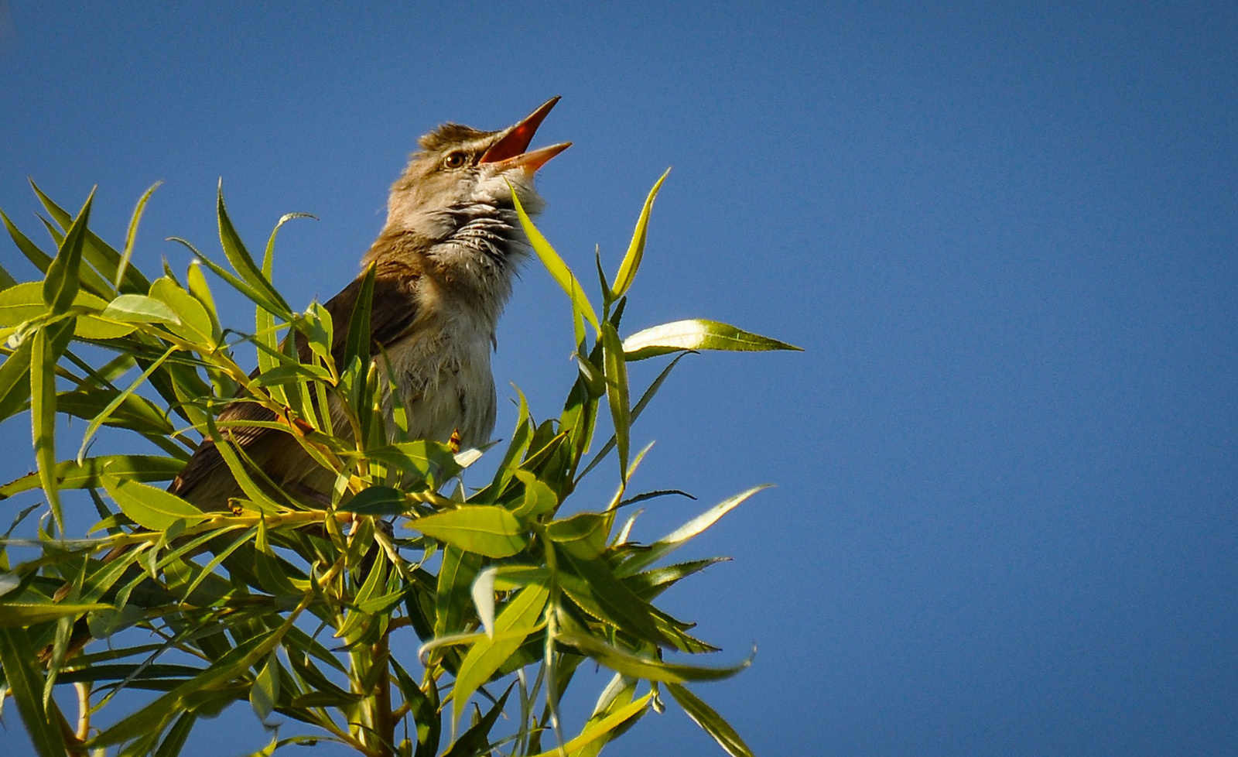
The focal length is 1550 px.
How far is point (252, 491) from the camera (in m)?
0.45
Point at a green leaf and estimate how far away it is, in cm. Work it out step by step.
Location: (47, 405)
Endpoints: (47, 326), (62, 532)
Size in pixels = √((62 − 47)² + (532 − 326)²) = 207 px
True size ≈ 5.5 cm
Depth = focal length × true size ÷ size in pixels = 1550 × 5.5 ÷ 207 = 41.2 cm
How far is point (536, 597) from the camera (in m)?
0.41
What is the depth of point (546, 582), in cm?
40.5
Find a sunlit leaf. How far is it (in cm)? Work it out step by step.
Location: (647, 663)
Endpoints: (560, 641), (748, 666)
Size in pixels = √((748 − 560)² + (666 − 641)²) = 190 px
True size ≈ 4.7 cm
Depth = focal length × true size ÷ size in pixels = 1550 × 4.7 ÷ 190 = 38.3 cm
